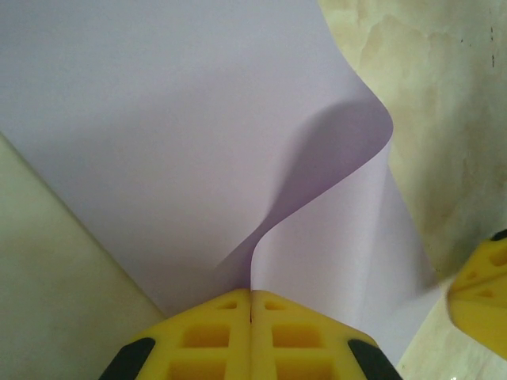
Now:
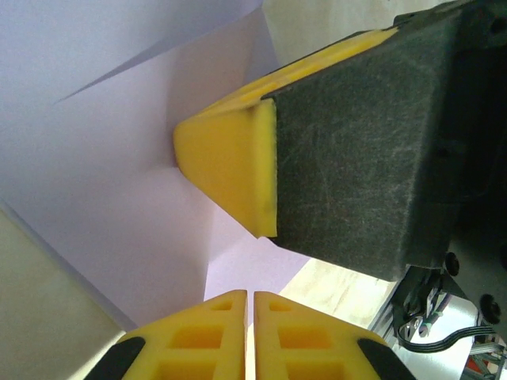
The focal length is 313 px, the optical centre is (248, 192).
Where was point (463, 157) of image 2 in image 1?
out of view
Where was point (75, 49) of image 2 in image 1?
[246, 205]
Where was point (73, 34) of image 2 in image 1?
[245, 195]
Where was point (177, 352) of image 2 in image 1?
on the gripper
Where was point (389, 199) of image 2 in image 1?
out of view
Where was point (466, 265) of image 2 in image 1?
out of view
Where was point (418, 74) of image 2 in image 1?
out of view
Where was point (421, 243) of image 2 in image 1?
out of view
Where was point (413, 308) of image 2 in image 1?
out of view
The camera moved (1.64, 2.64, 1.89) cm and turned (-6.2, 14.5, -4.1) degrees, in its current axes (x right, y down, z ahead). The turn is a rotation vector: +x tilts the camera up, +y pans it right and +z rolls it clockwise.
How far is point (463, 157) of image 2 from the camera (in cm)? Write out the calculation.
Same point in image 1: out of view, so can't triangulate
Depth ≈ 6.7 cm
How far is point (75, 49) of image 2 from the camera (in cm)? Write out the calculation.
Same point in image 1: (246, 205)
Lens distortion: small
Without the rotation = (246, 205) rotated by (6.2, -14.5, 4.1) degrees = (165, 168)
Disparity in y = 168 - 49 = 119 px
Pixels from centre = 168 - 192 = -24 px
Depth = (focal length * move down - pixels from centre * move ahead) / disparity = (313 * 2.64 - (-24) * 1.89) / 119 = (826.32 - (-45.36)) / 119 = 871.68 / 119 = 7.3 cm
